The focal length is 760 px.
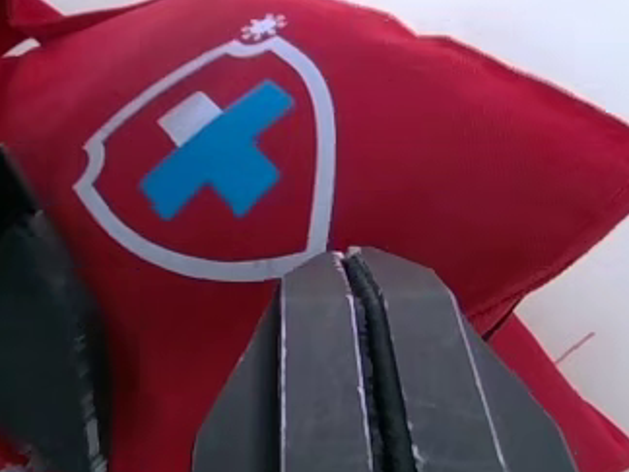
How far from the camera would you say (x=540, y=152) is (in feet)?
0.410

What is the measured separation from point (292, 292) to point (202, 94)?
8.8cm

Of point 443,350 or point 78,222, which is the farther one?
point 78,222

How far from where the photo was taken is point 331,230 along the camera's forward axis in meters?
0.129

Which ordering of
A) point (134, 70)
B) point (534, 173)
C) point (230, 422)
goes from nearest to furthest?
point (230, 422) < point (534, 173) < point (134, 70)

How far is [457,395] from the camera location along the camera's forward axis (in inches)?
2.57

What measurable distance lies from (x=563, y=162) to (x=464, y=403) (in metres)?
0.069

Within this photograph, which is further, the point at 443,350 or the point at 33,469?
the point at 33,469

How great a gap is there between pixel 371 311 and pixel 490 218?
0.167 ft

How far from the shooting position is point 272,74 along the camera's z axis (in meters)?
0.151

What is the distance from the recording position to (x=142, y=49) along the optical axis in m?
0.171

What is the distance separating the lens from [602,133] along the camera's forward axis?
0.125 m

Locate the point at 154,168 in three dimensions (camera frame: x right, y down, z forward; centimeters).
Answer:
(-3.2, -1.3, 14.9)

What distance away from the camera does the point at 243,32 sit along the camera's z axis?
0.532 ft

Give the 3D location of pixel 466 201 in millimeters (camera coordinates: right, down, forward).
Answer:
(24, -6, 123)

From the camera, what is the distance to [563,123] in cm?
12.8

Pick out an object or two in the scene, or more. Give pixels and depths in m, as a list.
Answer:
- shield (216, 160): 0.145 m
